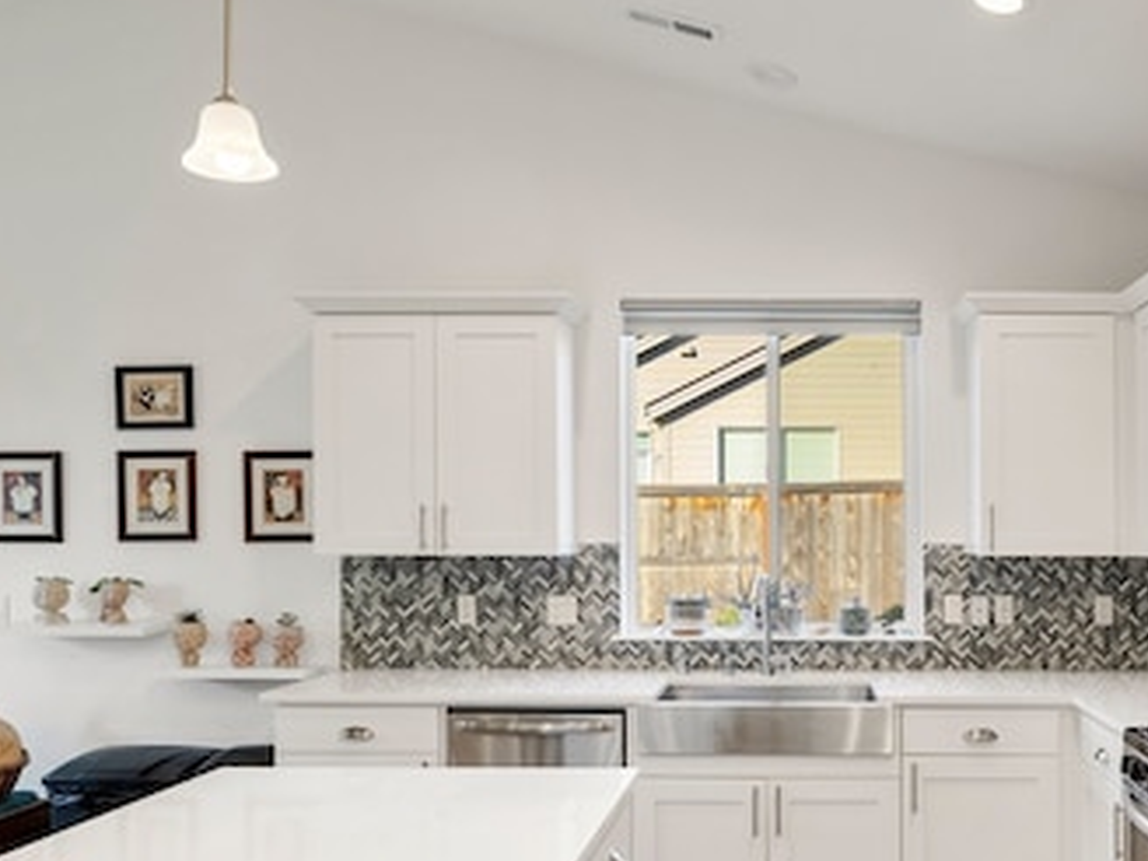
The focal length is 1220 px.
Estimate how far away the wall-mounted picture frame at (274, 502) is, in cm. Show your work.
Edge pixels: (277, 450), (277, 542)
True size ≈ 35.1 cm
Apparent size = 542 − 450 = 92 px
Distance from the camera = focal length × true size ÷ apparent size = 1220 × 35.1 ÷ 92 = 465.5 cm
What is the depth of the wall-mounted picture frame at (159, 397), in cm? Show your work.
Edge pixels: (114, 398), (194, 398)
True size ≈ 30.8 cm
Apparent size = 194 − 114 = 80 px
Distance from the camera = focal length × true size ÷ apparent size = 1220 × 30.8 ÷ 80 = 469.7 cm
